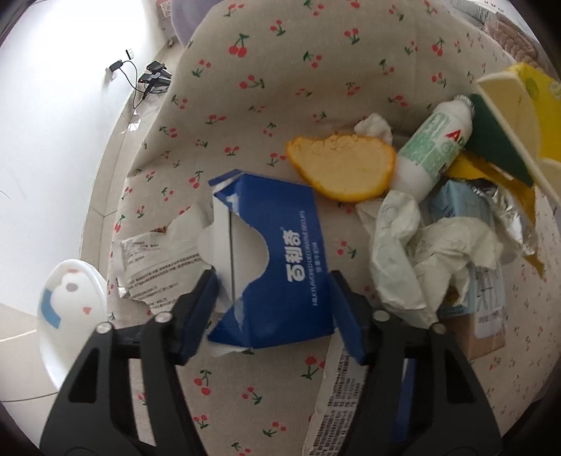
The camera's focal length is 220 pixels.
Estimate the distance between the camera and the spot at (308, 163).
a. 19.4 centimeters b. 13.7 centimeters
b. 13.7 centimeters
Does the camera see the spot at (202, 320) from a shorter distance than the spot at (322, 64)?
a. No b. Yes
b. Yes
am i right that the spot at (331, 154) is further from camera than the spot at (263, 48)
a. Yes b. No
a. Yes
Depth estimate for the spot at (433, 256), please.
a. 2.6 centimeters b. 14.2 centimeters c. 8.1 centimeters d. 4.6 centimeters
c. 8.1 centimeters
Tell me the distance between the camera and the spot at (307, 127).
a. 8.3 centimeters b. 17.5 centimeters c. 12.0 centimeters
b. 17.5 centimeters
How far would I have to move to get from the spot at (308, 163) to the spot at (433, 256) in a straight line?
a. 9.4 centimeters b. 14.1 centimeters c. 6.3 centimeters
a. 9.4 centimeters
